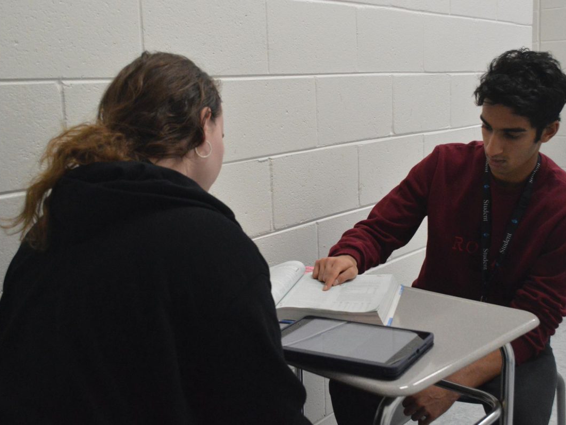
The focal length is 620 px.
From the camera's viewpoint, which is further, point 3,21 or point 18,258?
point 3,21

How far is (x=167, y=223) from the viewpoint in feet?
2.88

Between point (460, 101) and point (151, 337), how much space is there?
1971mm

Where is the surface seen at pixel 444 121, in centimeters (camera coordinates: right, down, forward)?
(64, -36, 243)

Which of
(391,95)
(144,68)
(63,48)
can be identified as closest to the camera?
(144,68)

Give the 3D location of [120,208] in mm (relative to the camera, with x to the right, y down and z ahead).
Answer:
(-230, -6, 882)

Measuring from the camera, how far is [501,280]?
165 centimetres

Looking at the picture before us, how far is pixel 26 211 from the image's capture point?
3.27 ft

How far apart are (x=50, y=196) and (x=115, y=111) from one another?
0.18 metres

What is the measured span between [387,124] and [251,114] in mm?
647

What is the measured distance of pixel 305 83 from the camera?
73.0 inches

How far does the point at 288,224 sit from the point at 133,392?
3.40ft

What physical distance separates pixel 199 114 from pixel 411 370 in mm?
571

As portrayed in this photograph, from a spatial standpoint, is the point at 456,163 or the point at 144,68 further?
the point at 456,163

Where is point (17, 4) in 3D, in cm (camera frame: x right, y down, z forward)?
(-53, -42, 125)

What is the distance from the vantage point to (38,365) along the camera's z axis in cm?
90

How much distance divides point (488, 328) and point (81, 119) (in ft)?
3.23

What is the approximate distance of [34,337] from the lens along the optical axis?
2.96ft

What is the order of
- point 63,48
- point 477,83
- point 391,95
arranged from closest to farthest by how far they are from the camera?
point 63,48 → point 391,95 → point 477,83

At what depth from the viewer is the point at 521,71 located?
1605mm

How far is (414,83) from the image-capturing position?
7.38 ft

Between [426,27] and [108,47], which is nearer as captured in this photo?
[108,47]

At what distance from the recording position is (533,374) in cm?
151
